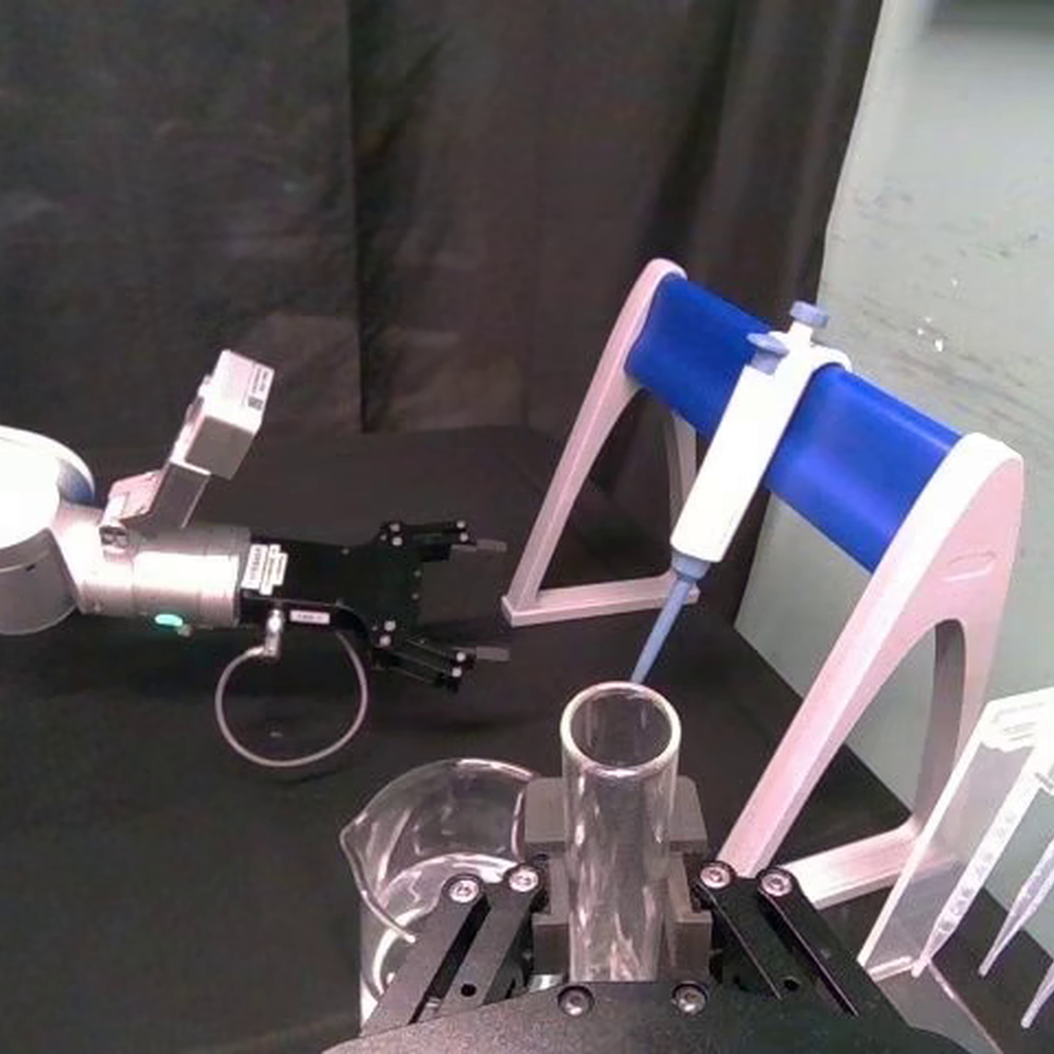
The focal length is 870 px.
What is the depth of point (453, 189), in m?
0.816
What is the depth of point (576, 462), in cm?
60.3
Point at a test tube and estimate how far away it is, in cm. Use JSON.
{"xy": [618, 725], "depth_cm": 14.0}
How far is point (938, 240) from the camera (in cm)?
79.6
